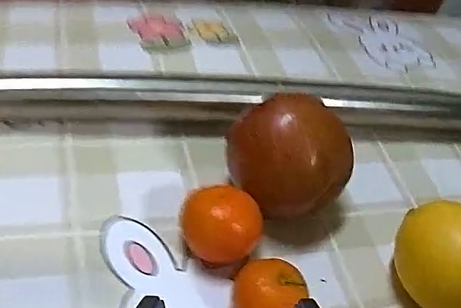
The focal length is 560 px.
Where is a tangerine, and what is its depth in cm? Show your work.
Position in the image: (221, 218)
Edges: (182, 232), (261, 216)
Apparent size = sqrt((261 - 182)**2 + (232 - 216)**2) = 81 px
Physical size ~ 3.7 cm
Distance = focal length * physical size / apparent size = 560 * 3.7 / 81 = 25.6 cm
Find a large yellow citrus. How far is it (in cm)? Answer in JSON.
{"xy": [451, 255], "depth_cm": 23.9}
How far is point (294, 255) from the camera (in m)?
0.276
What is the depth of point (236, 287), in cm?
23.4
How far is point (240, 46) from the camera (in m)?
0.401
